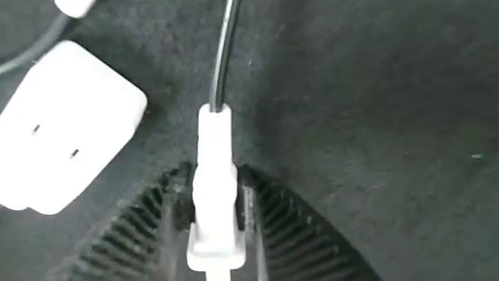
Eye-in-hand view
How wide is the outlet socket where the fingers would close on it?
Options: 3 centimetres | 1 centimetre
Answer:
3 centimetres
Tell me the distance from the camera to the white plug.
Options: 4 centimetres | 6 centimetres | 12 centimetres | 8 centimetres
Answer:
12 centimetres
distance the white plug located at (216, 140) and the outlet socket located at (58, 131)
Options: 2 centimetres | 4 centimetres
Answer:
4 centimetres
